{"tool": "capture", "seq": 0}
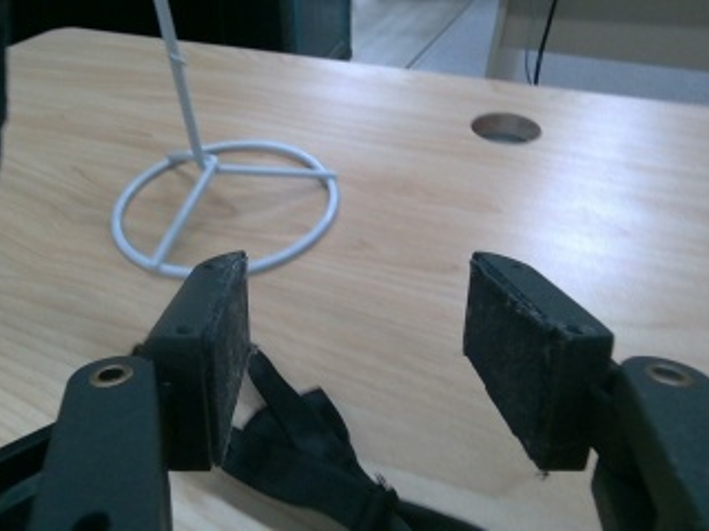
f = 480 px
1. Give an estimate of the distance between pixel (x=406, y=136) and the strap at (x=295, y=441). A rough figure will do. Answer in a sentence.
My estimate is 0.25 m.
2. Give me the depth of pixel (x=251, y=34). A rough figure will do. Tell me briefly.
Maybe 1.35 m.
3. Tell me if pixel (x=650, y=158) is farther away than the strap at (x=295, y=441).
Yes
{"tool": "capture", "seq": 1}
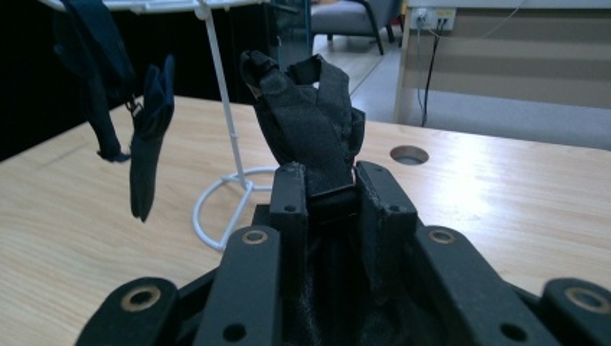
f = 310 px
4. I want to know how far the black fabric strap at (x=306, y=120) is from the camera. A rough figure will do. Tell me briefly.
0.12 m or so.
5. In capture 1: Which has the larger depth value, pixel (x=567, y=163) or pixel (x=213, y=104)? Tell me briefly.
Pixel (x=213, y=104), I'd say.
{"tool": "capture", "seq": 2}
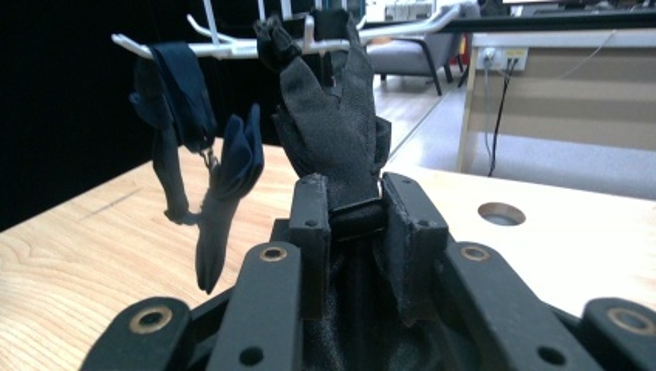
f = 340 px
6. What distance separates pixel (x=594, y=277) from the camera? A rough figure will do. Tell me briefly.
Around 0.29 m.
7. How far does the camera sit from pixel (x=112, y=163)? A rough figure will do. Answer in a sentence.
I'd say 1.04 m.
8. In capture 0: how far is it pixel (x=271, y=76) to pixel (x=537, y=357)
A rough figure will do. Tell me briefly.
Roughly 0.42 m.
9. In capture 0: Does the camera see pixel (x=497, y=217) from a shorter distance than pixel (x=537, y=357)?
No
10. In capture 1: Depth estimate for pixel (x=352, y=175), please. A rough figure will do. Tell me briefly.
About 0.11 m from the camera.
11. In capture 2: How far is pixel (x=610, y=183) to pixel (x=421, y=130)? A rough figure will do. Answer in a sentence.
They're about 1.07 m apart.
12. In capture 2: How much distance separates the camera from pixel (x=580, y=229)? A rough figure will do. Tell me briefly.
Roughly 0.34 m.
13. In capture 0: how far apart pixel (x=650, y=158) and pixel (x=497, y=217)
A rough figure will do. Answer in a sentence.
My estimate is 0.13 m.
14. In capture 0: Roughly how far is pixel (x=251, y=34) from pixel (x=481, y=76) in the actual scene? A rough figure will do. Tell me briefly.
About 1.01 m.
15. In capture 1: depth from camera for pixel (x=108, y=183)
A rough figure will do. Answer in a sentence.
The camera is 0.39 m from pixel (x=108, y=183).
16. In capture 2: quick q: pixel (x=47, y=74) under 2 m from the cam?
Yes
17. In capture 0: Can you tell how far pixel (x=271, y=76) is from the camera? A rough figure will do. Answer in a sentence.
It's 0.43 m away.
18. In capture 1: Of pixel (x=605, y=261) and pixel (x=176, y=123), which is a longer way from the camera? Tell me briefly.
Pixel (x=176, y=123), I'd say.
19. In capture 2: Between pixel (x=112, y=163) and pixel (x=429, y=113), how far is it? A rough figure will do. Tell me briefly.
Roughly 2.16 m in a straight line.
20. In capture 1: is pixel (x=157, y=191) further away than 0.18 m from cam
Yes
